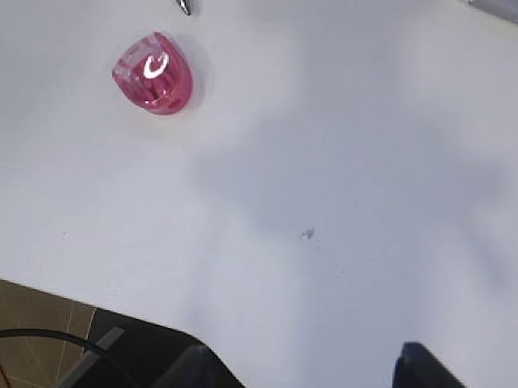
### The pink sharpener at (155, 72) — how much sideways and how much up or down to line up? A rough figure will do. Say it as you would aloud.
Three inches to the left, one inch up

### Looking at this photo, what's the depth of the pink sharpener at (155, 72)? A rough figure will do. Say it as you would aloud.
Twelve inches

